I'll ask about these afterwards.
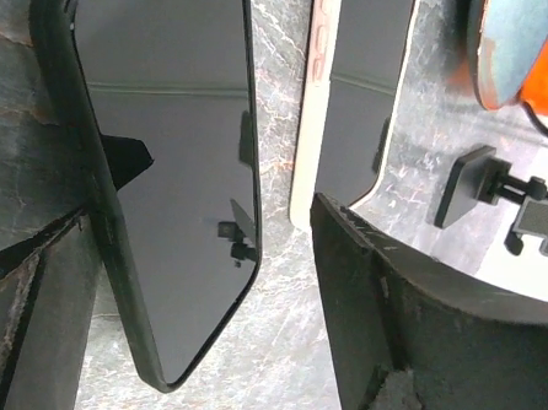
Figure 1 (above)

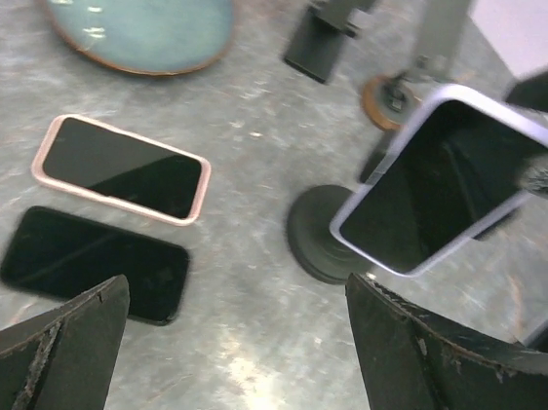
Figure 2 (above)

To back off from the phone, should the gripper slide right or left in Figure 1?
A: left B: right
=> B
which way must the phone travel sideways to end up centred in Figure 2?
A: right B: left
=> A
